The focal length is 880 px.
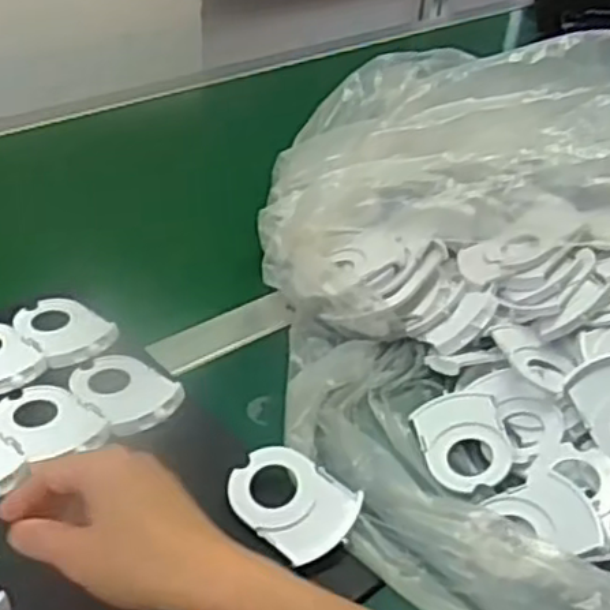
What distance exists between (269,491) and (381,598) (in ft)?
0.293

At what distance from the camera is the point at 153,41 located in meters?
1.370

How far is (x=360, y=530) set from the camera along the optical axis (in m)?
0.523

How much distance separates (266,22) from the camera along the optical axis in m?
2.277

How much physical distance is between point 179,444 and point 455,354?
8.22 inches

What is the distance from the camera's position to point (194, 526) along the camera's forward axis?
16.51 inches

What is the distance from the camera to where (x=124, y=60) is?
1.349m

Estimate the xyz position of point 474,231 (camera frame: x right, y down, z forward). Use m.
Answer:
(0.133, -0.058, 0.702)

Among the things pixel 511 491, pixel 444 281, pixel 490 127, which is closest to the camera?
pixel 511 491

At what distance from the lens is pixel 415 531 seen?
51.9 cm

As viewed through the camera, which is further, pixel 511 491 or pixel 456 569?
pixel 511 491

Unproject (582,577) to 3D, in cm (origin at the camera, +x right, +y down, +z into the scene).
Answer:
(14.6, 14.4, 47.6)

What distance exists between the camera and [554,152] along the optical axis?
65.2 cm

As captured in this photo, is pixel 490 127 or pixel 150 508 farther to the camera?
pixel 490 127

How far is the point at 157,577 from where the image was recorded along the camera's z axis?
0.402 metres

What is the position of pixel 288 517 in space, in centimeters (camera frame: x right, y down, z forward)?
(-1.0, 12.5, 52.2)

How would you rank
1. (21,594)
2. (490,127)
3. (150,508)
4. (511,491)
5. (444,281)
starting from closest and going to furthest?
(150,508), (21,594), (511,491), (444,281), (490,127)

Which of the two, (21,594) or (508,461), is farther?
(508,461)

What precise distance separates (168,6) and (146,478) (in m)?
1.100

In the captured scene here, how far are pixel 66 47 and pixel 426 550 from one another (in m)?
1.042

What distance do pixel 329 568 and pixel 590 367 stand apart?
22.1cm

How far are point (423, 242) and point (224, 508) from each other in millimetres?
269

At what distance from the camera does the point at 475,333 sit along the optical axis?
63.8 centimetres
